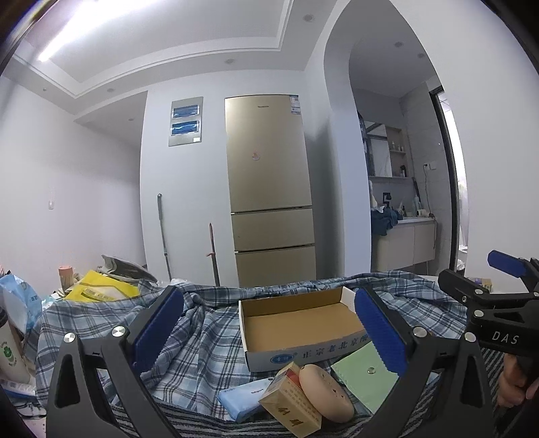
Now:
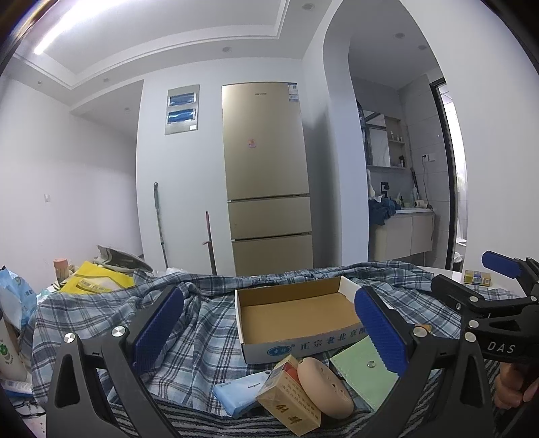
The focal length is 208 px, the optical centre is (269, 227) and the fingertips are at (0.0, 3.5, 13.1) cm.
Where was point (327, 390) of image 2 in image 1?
[328, 395]
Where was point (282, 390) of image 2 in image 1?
[284, 394]
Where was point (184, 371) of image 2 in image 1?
[189, 378]
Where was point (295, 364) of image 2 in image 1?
[297, 370]
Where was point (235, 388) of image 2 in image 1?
[239, 394]
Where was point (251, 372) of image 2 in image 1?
[255, 379]
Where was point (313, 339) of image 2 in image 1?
[315, 347]
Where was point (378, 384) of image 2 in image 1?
[378, 390]
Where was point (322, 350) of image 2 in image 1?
[324, 358]
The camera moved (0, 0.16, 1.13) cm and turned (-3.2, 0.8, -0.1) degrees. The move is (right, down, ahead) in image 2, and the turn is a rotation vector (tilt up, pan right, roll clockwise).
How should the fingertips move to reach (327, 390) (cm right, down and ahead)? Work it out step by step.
Match in image 1: (328, 395)
Lens distortion: too large to triangulate
Estimated depth ≈ 13.0 cm
Right of the camera ≈ 4.9 cm
Down from the camera ≈ 13.8 cm
From the fingertips = (right, down, depth) - fingertips = (4.9, 13.8, 13.0) - (0.0, 3.5, 13.1) = (4.9, 10.3, -0.1) cm
Is that point where the fingertips would close? no
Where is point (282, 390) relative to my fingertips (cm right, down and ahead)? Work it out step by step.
Match in image 1: (284, 394)
Lens distortion: too large to triangulate
Estimated depth ≈ 12.0 cm
Right of the camera ≈ 1.0 cm
Down from the camera ≈ 12.2 cm
From the fingertips = (right, down, depth) - fingertips = (1.0, 12.2, 12.0) - (0.0, 3.5, 13.1) = (1.0, 8.7, -1.1) cm
Is that point where the fingertips would close? no
